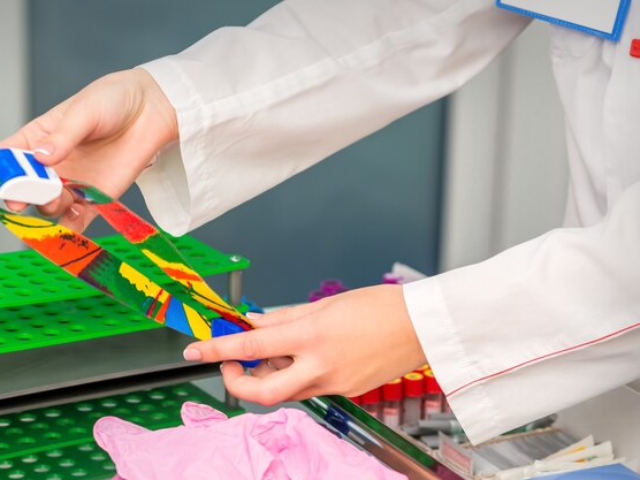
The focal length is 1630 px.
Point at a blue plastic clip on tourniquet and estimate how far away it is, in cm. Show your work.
Pixel: (229, 330)
Opposite edges: (215, 319), (254, 366)
Apparent span = √((254 - 215)² + (366 - 319)²) = 61 px
Actual span ≈ 4.1 cm
Distance from the camera = focal length × actual span / apparent span = 1630 × 4.1 / 61 = 109.6 cm
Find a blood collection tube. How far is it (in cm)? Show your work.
Pixel: (412, 397)
Opposite edges: (410, 424), (414, 372)
Apparent span = √((414 - 410)² + (424 - 372)²) = 52 px
Actual span ≈ 4.4 cm
Distance from the camera = focal length × actual span / apparent span = 1630 × 4.4 / 52 = 137.9 cm
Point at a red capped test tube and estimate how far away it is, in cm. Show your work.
Pixel: (393, 404)
Opposite edges: (391, 427), (393, 380)
Apparent span = √((393 - 391)² + (427 - 380)²) = 47 px
Actual span ≈ 4.0 cm
Distance from the camera = focal length × actual span / apparent span = 1630 × 4.0 / 47 = 138.7 cm
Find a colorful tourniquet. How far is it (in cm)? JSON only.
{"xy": [109, 268], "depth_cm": 106.6}
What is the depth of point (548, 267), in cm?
106.4
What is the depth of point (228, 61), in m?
1.260
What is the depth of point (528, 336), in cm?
107.6
